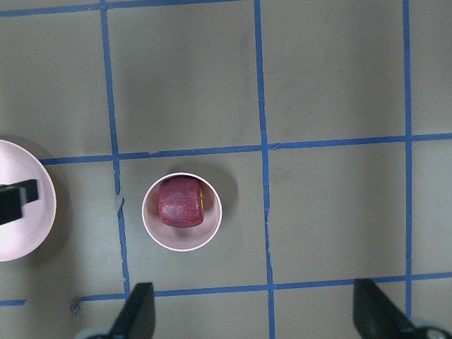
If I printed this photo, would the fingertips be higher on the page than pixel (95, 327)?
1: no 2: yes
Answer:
2: yes
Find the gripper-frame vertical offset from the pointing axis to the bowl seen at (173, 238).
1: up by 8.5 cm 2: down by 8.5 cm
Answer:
2: down by 8.5 cm
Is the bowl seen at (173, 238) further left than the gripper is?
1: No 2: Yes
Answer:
2: Yes
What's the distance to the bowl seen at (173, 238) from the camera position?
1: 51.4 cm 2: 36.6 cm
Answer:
1: 51.4 cm
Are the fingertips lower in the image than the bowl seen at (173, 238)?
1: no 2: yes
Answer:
2: yes
